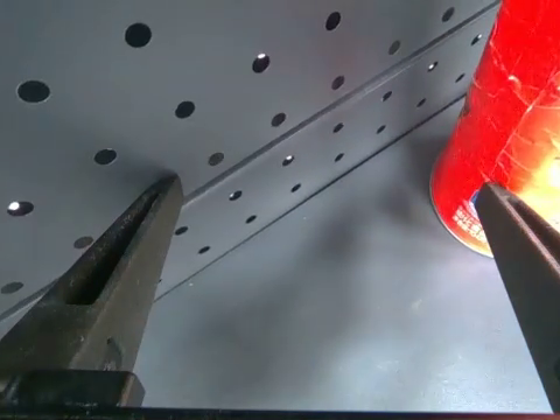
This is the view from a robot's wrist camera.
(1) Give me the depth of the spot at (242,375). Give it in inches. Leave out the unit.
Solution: 6.3
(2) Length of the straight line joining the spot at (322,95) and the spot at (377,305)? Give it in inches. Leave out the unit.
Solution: 3.6
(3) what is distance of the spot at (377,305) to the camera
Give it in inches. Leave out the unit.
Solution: 6.4
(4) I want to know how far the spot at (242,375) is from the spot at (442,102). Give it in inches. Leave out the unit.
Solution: 6.2
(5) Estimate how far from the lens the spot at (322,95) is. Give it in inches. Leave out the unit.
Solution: 5.1
